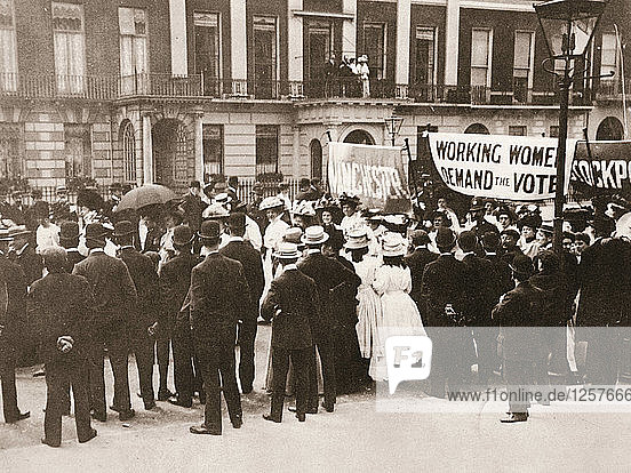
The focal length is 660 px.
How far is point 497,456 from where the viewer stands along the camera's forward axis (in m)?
5.67

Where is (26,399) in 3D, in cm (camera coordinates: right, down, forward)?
(-315, 178, 711)

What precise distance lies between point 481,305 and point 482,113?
14678 mm

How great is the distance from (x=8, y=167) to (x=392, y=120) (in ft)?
37.9

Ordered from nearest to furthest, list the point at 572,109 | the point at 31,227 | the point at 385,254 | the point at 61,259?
the point at 61,259 < the point at 385,254 < the point at 31,227 < the point at 572,109

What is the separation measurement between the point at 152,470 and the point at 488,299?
3714mm

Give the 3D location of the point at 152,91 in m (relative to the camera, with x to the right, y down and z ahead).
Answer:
(-5.34, -4.74, 21.40)

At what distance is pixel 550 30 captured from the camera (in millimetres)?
7036

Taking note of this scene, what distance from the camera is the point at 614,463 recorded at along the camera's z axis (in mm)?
5508

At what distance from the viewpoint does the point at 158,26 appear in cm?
2180

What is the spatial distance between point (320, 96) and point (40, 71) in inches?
342

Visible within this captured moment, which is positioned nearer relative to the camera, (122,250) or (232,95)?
(122,250)

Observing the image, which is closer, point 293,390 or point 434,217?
point 293,390

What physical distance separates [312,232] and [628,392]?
383cm

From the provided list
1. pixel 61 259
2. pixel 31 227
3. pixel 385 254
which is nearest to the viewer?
pixel 61 259

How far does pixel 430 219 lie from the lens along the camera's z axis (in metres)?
10.7

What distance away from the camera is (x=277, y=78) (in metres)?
22.5

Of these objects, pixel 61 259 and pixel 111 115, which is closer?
pixel 61 259

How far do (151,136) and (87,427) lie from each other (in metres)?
15.8

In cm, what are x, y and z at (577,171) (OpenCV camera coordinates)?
(344, -85, 864)

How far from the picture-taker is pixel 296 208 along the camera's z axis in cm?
1086

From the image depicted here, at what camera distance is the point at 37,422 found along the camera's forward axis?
254 inches

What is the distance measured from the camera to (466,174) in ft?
28.4
